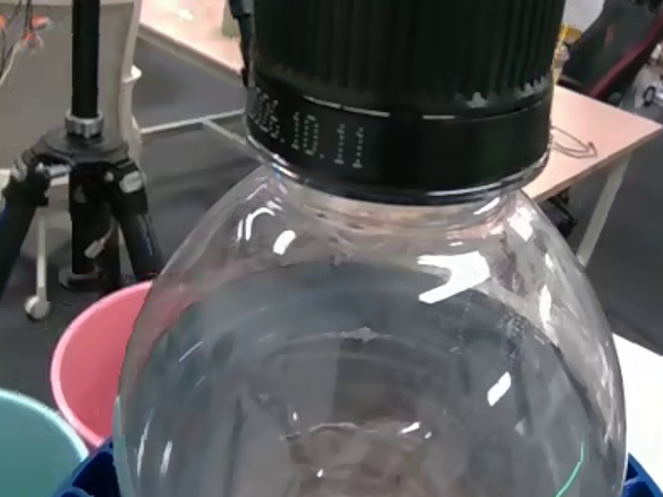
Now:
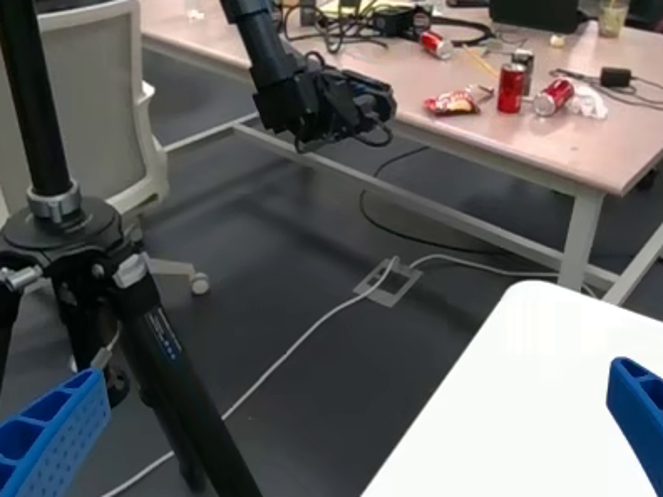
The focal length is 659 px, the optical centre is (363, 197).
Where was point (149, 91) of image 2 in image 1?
[136, 74]
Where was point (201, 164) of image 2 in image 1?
[166, 152]
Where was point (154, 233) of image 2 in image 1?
hidden
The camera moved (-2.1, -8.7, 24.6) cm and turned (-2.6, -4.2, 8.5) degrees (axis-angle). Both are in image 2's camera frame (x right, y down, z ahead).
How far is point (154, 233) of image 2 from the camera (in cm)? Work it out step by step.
Same point in image 1: hidden, so can't triangulate
Depth ~ 242.0 cm
